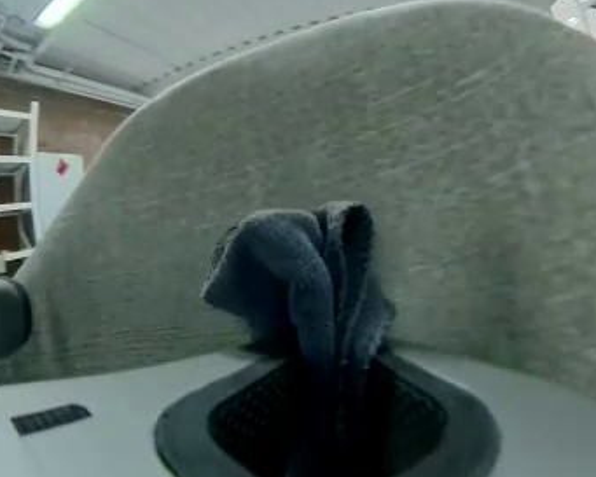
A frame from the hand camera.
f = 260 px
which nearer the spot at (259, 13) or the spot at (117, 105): the spot at (259, 13)
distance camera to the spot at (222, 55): 3.2 metres
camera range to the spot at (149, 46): 2.7 metres
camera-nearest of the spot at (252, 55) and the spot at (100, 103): the spot at (252, 55)
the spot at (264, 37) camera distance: 2.9 metres
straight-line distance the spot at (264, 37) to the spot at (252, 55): 3.8 metres
